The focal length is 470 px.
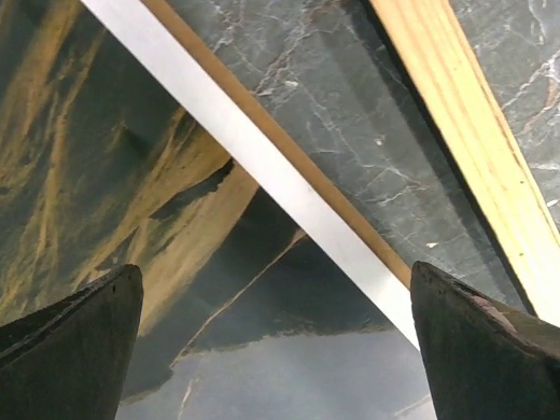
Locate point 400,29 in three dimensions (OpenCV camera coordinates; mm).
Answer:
(34, -51, 132)

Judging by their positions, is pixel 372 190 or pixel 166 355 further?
pixel 166 355

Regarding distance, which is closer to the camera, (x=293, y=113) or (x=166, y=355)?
(x=293, y=113)

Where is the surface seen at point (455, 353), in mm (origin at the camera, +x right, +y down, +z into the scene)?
(42, 34, 110)

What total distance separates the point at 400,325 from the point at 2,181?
15.3 centimetres

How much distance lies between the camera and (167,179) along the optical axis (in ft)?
0.521

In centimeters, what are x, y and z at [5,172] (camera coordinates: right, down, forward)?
(-9.6, -1.3, 16.2)

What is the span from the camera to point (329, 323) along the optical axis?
0.177 metres

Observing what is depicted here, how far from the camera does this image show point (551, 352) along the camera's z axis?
0.253 feet

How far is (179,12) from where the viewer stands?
0.457 feet

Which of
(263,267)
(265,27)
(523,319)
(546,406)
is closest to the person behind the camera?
(546,406)

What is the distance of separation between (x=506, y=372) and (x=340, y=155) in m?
0.085

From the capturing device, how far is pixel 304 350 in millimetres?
182

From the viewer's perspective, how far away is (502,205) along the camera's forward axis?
15.3 cm

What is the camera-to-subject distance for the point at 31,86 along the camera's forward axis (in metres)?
0.150

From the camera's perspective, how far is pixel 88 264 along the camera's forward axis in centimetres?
17.4

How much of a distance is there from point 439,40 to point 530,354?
9.1cm

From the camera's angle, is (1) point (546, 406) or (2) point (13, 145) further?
(2) point (13, 145)

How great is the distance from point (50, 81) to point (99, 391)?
97 millimetres

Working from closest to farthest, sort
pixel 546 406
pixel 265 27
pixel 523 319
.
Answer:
pixel 546 406, pixel 523 319, pixel 265 27

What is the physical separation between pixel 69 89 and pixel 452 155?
0.125 m

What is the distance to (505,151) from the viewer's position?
146 mm

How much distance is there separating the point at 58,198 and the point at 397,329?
13.3 cm
